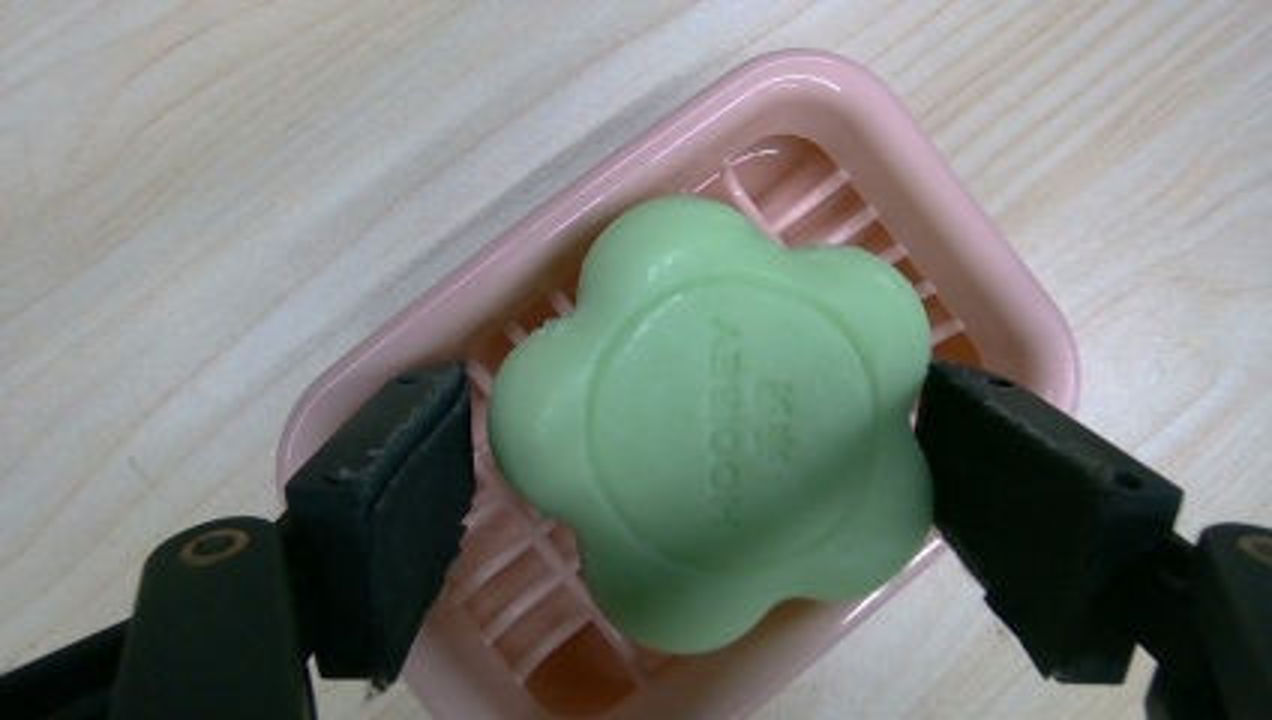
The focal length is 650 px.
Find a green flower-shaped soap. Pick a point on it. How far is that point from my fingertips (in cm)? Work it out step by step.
Where the fingertips would meet: at (691, 403), depth ≈ 11.4 cm
Green flower-shaped soap: at (700, 406), depth ≈ 7.5 cm
Ahead = object depth - fingertip depth = 7.5 - 11.4 = -3.9 cm
Right of the fingertips ≈ -0.2 cm
Down from the fingertips ≈ -0.2 cm
Distance = √(ahead² + right² + down²) = √((-3.9)² + (-0.2)² + (-0.2)²) = 3.9 cm
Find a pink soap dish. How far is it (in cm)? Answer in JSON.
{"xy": [796, 142], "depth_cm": 12.6}
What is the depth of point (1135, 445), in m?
0.144
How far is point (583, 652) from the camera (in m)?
0.123
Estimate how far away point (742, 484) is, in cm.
7.5
